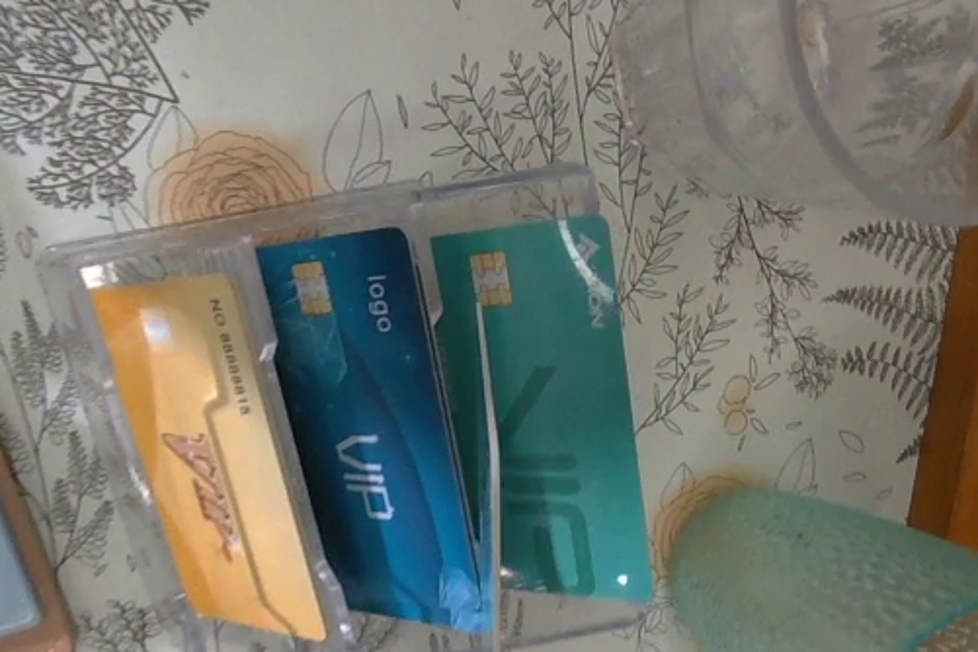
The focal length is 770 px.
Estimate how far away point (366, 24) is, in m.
0.186
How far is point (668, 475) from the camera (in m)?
0.241
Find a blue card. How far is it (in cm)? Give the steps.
Pixel: (358, 369)
Endpoints: (328, 237), (415, 620)
Size in pixels = √((415 - 328)² + (620 - 237)²) = 393 px
Physical size ≈ 9.0 cm
Depth = focal length · physical size / size in pixels = 770 · 9.0 / 393 = 17.6 cm
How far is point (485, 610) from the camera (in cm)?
17.3
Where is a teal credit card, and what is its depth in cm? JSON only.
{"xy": [541, 280], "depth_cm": 15.5}
